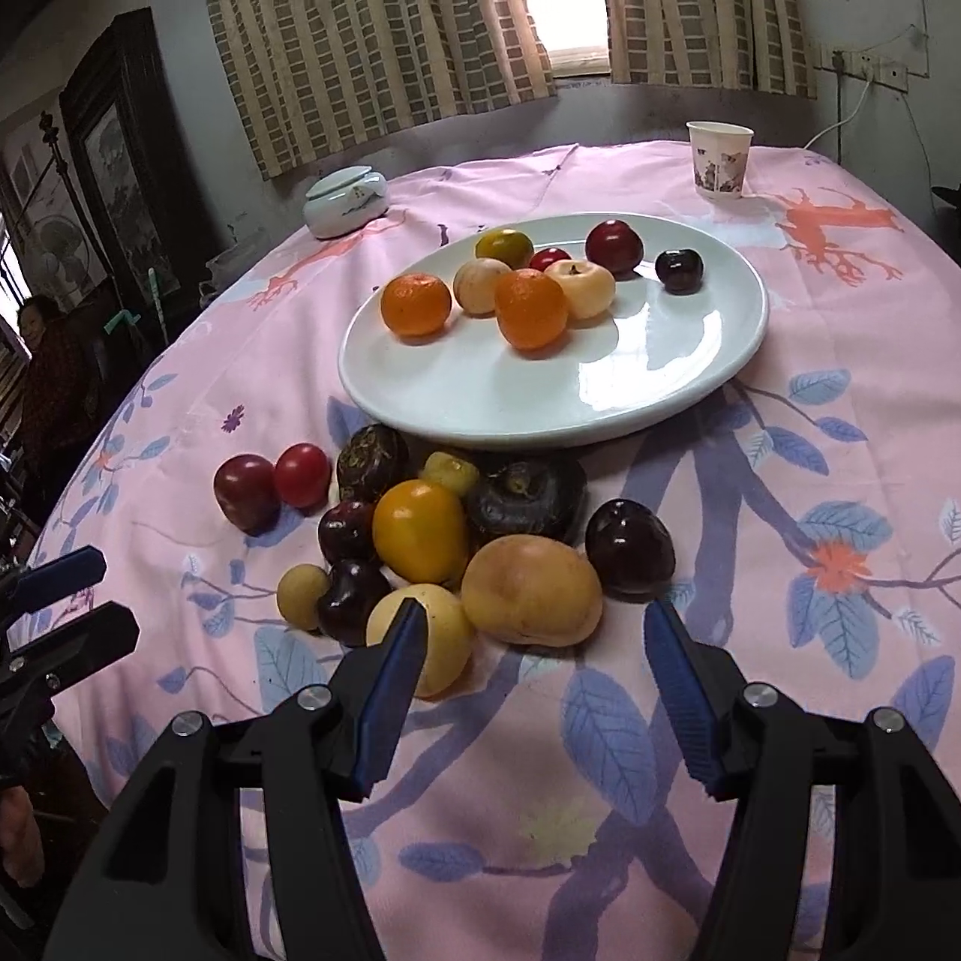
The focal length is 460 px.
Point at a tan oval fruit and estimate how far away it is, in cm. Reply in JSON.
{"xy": [526, 587], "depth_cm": 13.2}
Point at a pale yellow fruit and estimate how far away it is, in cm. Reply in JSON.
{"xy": [475, 279], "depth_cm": 27.2}
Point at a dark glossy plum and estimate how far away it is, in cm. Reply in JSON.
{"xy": [629, 546], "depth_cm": 14.6}
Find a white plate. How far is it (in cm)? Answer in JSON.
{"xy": [629, 370], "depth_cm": 23.3}
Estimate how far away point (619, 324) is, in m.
0.26
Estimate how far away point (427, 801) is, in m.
0.12
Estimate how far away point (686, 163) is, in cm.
48.5
